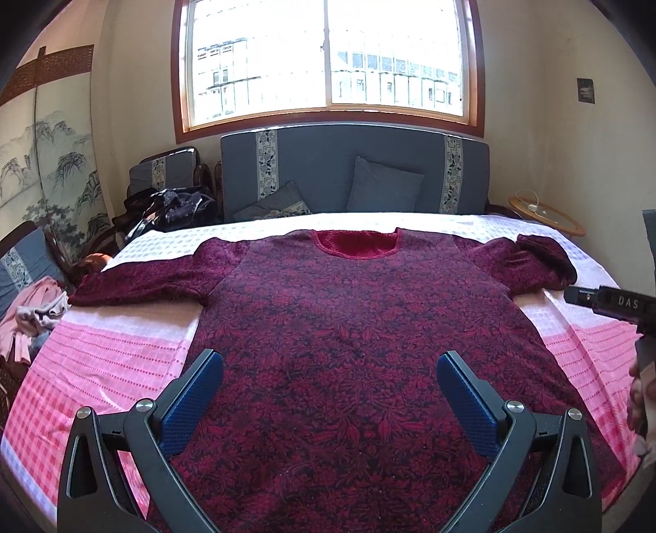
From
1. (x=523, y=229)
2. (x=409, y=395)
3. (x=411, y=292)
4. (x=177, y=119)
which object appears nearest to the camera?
(x=409, y=395)

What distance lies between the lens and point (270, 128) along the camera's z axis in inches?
44.74

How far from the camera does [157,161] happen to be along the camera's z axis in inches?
45.87

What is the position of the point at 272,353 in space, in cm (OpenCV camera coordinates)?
(-5.5, 7.6, 23.8)

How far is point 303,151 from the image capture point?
46.42 inches

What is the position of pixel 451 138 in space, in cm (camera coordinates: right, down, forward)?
(66.8, -75.3, 110.6)

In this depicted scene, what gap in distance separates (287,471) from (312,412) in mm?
55

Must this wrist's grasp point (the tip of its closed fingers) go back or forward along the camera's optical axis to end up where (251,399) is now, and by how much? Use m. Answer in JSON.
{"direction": "forward", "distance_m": 0.061}

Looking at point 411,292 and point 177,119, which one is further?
point 177,119

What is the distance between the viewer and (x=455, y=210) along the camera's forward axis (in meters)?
1.264

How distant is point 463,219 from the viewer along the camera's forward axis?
57.0cm

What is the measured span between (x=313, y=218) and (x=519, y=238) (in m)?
0.479

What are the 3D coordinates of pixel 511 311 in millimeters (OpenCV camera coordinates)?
(238, 45, 265)

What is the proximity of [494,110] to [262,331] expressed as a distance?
184.6 centimetres

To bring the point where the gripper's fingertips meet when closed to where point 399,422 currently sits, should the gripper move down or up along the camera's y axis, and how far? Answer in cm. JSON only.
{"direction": "down", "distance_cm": 7.7}

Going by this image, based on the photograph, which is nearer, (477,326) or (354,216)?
(477,326)

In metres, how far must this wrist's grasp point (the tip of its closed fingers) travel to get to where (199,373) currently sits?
0.068

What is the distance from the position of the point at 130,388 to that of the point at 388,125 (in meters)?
1.522

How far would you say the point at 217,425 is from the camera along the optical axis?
6.75 inches

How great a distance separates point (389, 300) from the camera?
311 mm

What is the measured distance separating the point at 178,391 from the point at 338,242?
0.390m

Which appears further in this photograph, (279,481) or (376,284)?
(376,284)

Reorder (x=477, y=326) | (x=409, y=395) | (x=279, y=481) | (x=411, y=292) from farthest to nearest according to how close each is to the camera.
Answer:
1. (x=411, y=292)
2. (x=477, y=326)
3. (x=409, y=395)
4. (x=279, y=481)

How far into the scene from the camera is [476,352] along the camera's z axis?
225mm

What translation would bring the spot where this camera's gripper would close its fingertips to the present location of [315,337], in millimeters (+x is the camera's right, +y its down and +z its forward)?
(-13, 27, 124)

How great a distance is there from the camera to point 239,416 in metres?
0.178

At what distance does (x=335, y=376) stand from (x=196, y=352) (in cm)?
15.7
